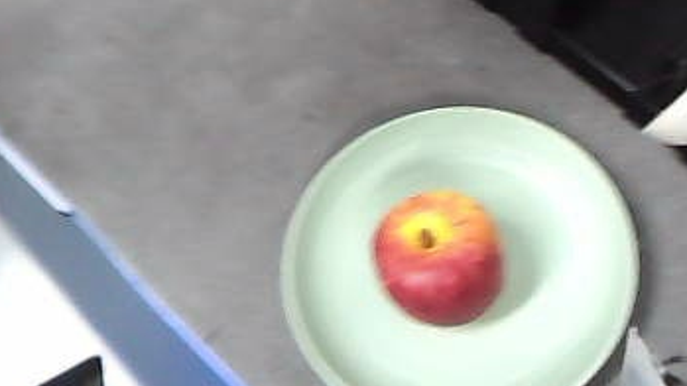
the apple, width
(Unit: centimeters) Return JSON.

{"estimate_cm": 6.7}

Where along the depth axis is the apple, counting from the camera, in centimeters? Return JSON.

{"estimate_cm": 46.4}

